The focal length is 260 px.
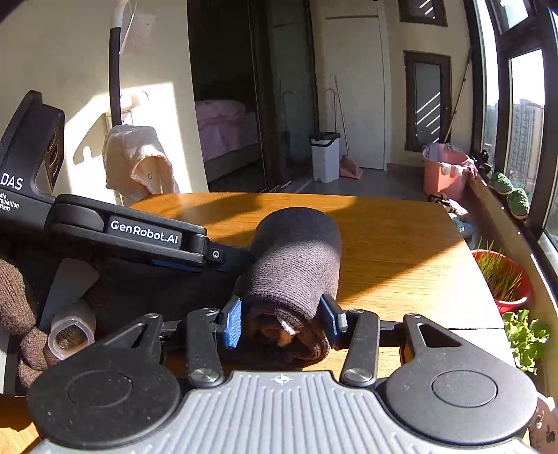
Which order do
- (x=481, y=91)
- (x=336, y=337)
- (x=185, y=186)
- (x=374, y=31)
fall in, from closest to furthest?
1. (x=336, y=337)
2. (x=185, y=186)
3. (x=481, y=91)
4. (x=374, y=31)

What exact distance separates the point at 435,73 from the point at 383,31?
59.1 cm

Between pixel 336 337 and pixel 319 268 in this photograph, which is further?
pixel 319 268

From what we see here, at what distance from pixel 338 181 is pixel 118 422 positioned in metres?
2.163

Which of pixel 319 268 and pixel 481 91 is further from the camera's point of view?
pixel 481 91

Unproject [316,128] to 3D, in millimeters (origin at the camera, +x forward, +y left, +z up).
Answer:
(2302, -321, 1046)

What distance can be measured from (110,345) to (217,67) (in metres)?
1.936

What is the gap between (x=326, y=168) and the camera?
198.4 cm

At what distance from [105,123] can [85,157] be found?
12.0 cm

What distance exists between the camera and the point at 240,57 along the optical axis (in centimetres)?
144.2

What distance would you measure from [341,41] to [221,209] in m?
2.310

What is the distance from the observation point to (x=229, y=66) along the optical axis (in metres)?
1.510

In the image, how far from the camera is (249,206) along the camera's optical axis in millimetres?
411

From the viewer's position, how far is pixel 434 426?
0.035 meters

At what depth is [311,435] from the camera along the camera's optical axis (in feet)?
0.128

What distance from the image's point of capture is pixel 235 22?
1.258 meters

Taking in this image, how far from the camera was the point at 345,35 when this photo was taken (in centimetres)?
176.2

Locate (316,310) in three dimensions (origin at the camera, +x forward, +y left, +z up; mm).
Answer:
(117, -16, -34)

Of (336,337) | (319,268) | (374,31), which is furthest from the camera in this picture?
(374,31)

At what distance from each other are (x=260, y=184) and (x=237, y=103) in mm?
745

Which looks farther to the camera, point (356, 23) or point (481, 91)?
point (356, 23)

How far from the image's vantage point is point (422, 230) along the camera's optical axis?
0.307 m

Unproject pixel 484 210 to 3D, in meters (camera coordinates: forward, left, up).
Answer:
(1.267, -1.273, 0.173)
